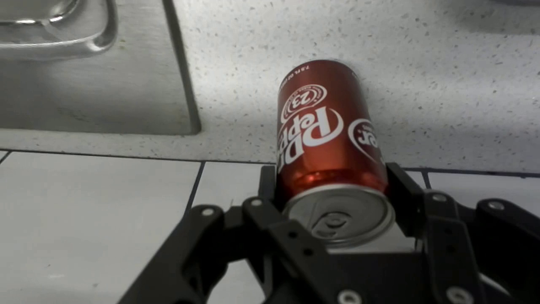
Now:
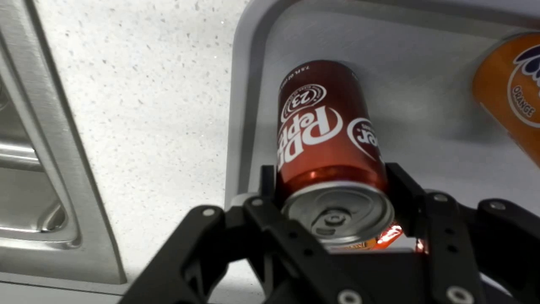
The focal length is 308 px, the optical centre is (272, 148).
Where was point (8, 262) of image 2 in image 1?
[21, 103]
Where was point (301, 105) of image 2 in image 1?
moved
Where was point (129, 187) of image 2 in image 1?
out of view
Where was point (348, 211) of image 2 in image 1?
moved
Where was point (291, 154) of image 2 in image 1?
moved
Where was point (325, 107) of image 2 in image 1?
moved
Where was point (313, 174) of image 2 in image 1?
moved
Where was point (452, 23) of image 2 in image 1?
out of view
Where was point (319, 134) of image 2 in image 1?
moved
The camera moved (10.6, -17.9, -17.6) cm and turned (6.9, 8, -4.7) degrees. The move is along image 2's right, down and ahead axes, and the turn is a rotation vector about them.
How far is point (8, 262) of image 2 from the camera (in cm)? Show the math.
Same point in image 1: (21, 103)
Lens distortion: small
With the camera's turn undone = (21, 103) rotated by (-6.9, -8, 4.7) degrees = (-51, 112)
Disparity in y = 112 - 262 = -150 px
Pixels from centre = 112 - 148 = -36 px
Depth = (focal length * move down - pixels from centre * move ahead) / disparity = (308 * (-17.9) - (-36) * (-17.6)) / (-150) = (-5513.2 - 633.6) / (-150) = -6146.8 / (-150) = 41.0 cm
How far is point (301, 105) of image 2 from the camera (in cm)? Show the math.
Same point in image 1: it moved, so can't triangulate
Estimated depth: about 17.1 cm
